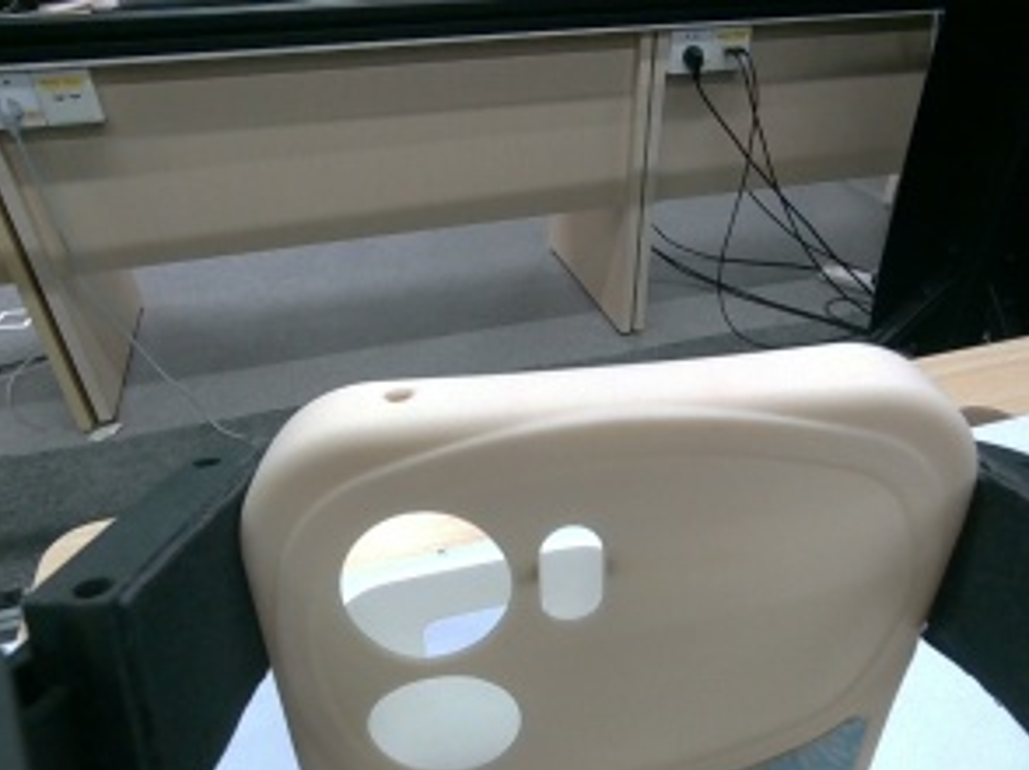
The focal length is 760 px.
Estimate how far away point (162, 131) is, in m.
1.338
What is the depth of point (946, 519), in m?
0.085
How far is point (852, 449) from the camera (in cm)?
7.9
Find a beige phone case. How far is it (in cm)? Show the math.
Location: (607, 579)
Opposite edges: (253, 591), (936, 591)
Apparent size = 936 - 253 = 683 px
Actual size ≈ 7.8 cm
Distance = focal length × actual size / apparent size = 760 × 7.8 / 683 = 8.7 cm
